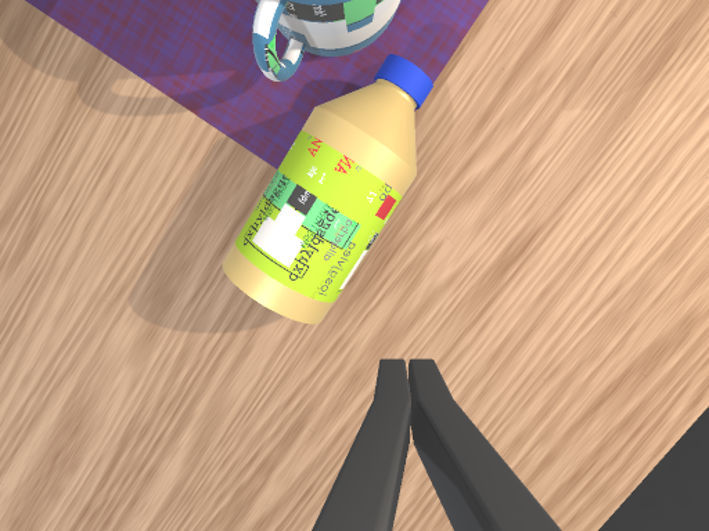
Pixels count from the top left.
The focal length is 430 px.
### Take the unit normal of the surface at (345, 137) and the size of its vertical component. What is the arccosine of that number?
approx. 14°

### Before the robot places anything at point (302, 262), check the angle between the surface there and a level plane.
approx. 11°

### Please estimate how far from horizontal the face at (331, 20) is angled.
approx. 89°

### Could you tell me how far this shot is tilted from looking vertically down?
approx. 9°

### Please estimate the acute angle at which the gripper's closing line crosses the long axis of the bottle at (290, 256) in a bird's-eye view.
approx. 57°

